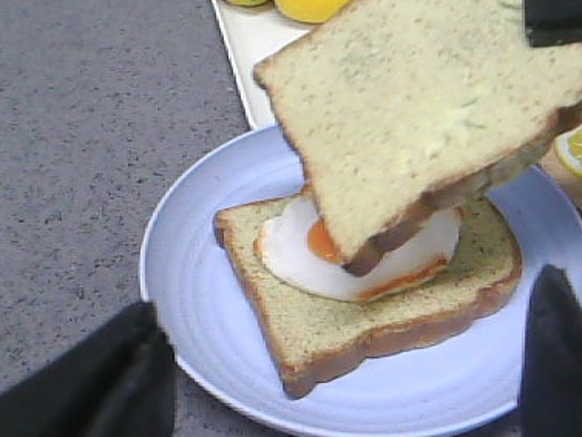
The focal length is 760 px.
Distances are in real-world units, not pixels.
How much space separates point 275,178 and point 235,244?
7.1 cm

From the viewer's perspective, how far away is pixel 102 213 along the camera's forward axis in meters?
0.449

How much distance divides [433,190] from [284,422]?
0.354ft

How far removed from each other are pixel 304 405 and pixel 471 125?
0.473 ft

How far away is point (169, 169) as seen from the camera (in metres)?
0.477

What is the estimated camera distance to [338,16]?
1.106 feet

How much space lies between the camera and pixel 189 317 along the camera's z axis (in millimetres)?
372

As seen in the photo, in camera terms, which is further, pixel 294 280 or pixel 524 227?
pixel 524 227

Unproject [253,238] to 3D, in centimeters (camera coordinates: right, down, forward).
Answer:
(-1.9, 1.0, 39.2)

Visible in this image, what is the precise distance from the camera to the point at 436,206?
0.981 ft

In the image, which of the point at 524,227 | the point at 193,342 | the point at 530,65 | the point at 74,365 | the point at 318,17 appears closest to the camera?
the point at 74,365

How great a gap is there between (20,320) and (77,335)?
32mm

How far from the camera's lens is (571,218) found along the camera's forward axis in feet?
1.263

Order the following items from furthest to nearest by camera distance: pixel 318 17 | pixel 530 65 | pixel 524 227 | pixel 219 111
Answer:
pixel 318 17 → pixel 219 111 → pixel 524 227 → pixel 530 65

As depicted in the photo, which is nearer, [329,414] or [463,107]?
[463,107]

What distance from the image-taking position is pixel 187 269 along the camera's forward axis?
1.301 ft

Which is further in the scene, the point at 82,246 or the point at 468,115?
the point at 82,246

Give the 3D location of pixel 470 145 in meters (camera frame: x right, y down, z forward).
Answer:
(0.070, -0.028, 0.289)

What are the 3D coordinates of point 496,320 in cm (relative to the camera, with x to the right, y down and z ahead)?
(10.2, 5.1, 37.2)

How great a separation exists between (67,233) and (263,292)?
0.438 ft

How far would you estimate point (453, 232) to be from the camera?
1.233ft

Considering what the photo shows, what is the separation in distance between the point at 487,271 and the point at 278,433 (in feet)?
0.415

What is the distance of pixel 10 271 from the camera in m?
0.417
